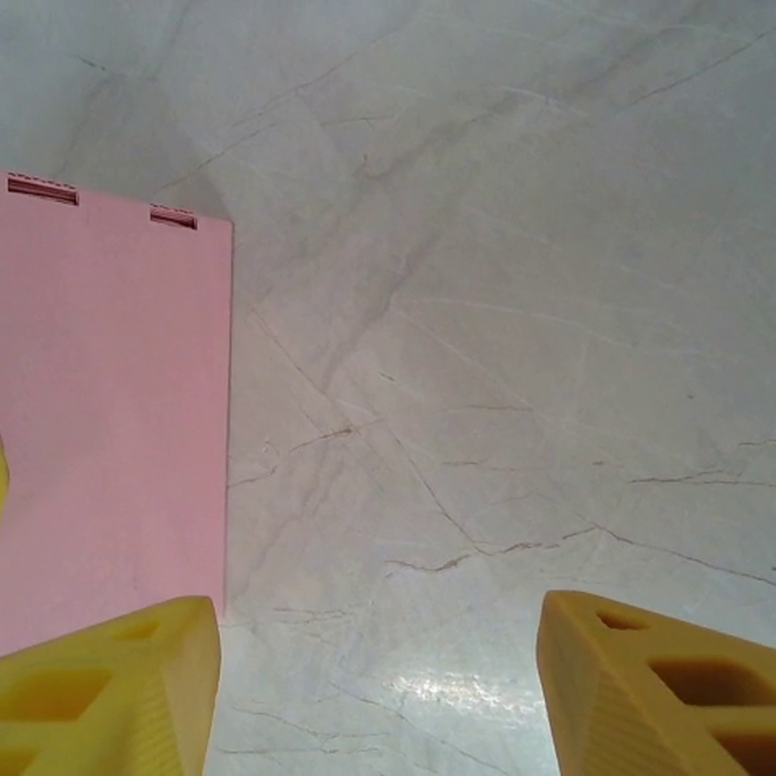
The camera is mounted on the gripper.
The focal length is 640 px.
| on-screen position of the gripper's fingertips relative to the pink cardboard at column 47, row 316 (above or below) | below |
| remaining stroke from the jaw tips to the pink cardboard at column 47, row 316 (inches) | 3.9 |
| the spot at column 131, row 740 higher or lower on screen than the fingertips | lower |
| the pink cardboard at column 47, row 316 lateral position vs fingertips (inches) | 3.6 left |
